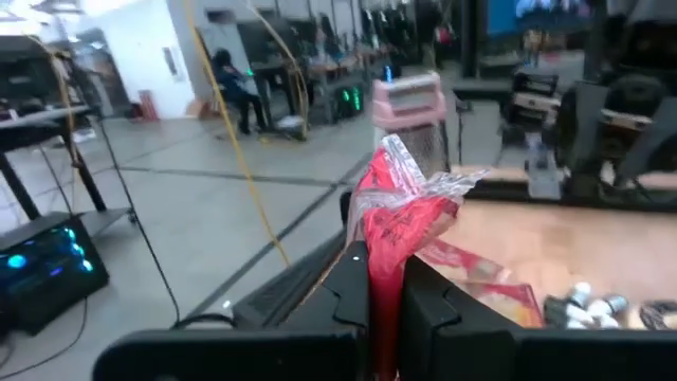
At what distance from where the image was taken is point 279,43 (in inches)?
168.57

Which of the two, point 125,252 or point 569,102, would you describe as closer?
point 569,102

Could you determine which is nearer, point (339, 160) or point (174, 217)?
point (174, 217)

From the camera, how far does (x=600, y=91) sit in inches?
10.48

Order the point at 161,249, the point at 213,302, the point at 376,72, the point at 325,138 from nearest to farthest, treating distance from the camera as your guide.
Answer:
the point at 213,302 → the point at 161,249 → the point at 325,138 → the point at 376,72

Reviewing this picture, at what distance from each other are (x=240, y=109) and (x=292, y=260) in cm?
338.6

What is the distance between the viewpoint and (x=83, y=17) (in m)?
5.30

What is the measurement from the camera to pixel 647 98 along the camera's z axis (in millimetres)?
263

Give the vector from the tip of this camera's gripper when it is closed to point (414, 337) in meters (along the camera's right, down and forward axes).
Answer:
(0.005, 0.010, -0.039)

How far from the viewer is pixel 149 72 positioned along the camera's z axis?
5.96 m

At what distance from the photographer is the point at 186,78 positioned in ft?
19.51

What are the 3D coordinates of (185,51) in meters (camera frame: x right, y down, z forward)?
(-2.640, -2.420, 5.770)

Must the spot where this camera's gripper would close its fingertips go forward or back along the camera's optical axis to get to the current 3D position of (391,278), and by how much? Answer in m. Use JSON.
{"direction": "back", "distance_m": 0.029}

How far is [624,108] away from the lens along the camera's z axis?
0.27m

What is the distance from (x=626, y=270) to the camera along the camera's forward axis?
45.2cm

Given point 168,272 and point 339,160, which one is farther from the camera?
point 339,160

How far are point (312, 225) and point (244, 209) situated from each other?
0.71 meters

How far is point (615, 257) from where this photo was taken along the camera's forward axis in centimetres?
47.6

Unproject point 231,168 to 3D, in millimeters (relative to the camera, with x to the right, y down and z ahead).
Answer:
(-1205, -276, 3746)

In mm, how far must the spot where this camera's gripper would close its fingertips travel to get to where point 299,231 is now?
2262

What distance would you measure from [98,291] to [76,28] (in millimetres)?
5186

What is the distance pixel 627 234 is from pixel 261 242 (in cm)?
201.8

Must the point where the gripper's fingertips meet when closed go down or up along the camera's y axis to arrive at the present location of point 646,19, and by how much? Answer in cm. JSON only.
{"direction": "up", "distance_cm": 15.7}

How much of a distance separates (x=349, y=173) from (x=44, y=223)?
2.19 metres

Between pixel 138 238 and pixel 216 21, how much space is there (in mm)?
3844

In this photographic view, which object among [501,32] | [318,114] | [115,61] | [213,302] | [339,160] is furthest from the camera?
[115,61]

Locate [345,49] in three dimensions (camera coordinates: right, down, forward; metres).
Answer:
(0.062, -2.189, 5.168)
